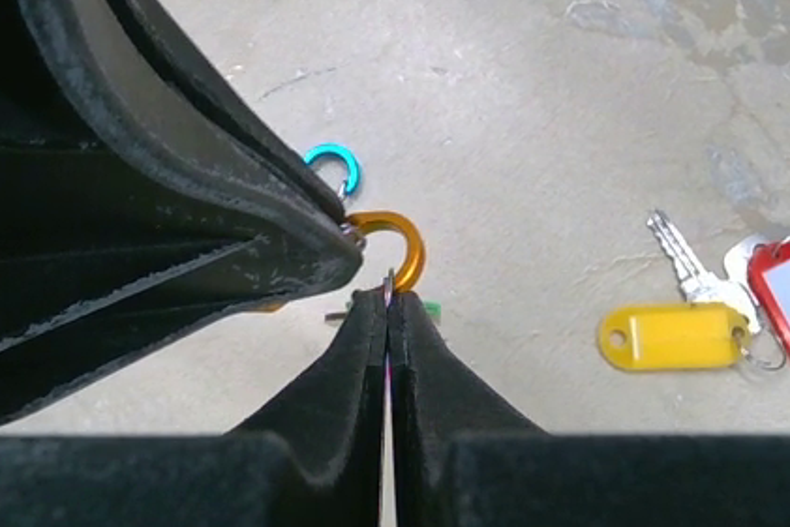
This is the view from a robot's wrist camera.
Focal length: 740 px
how long is the thing, the yellow-tagged key @ (640, 338)
I need it in meters. 0.048m.
Would a ruler show the yellow-tagged key @ (640, 338) as wider than 0.053m? Nope.
In this picture, how far from the camera is the yellow-tagged key @ (640, 338)? I need it in meters. 0.251m.
